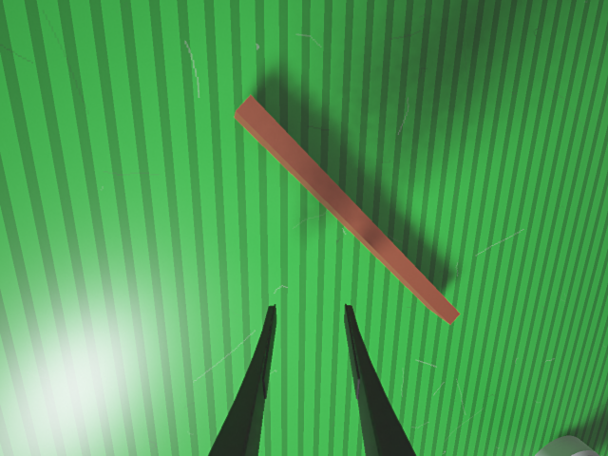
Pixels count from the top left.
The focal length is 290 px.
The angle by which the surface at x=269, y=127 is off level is 0°.
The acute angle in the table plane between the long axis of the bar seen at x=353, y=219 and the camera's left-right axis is 44°.
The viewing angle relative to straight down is 20°.
